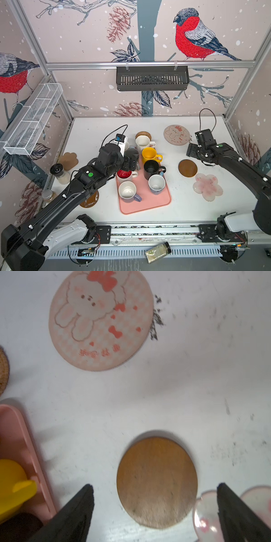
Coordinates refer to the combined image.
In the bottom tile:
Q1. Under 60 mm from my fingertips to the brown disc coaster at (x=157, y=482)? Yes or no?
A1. no

